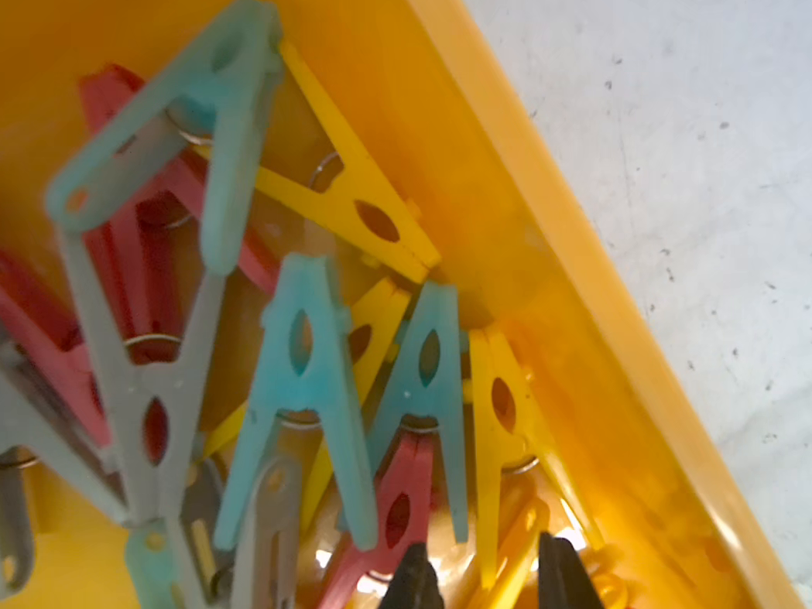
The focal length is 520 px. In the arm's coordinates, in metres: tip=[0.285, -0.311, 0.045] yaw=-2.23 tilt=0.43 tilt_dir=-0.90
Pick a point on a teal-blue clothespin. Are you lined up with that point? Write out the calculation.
Teal-blue clothespin: pixel (422, 391)
Where the gripper would land: (459, 494)
Offset right in the image ~ -0.009 m
Offset up in the image ~ 0.022 m
Image right, in the arm's axes = (cos(yaw), sin(yaw)) = (cos(-2.23), sin(-2.23)) = (-0.612, -0.790)
Image up, in the arm's axes = (-sin(yaw), cos(yaw)) = (0.790, -0.612)
Move = offset right * image right + offset up * image up = -0.009 * (-0.612, -0.790) + 0.022 * (0.790, -0.612) = (0.023, -0.006) m
Goal = tip + move = (0.285, -0.311) + (0.023, -0.006) = (0.308, -0.317) m
Length of the move = sqrt(0.023**2 + (-0.006)**2) = 0.024 m
Lined up (within 0.02 m)? 0.024 >= 0.02, so no
